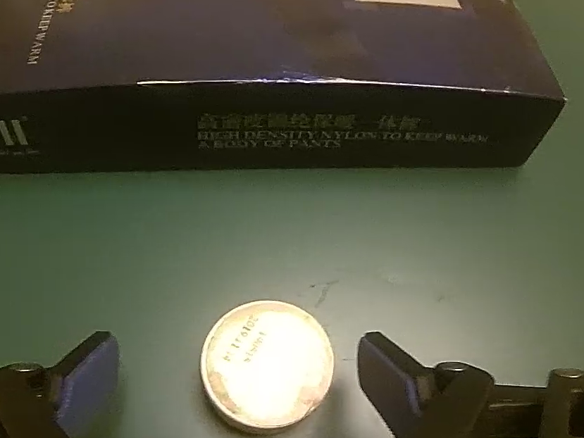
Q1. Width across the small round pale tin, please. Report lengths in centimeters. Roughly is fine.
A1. 4 centimeters

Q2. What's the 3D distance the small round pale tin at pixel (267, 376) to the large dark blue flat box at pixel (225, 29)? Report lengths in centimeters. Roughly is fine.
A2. 13 centimeters

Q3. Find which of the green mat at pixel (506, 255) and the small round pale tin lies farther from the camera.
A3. The green mat

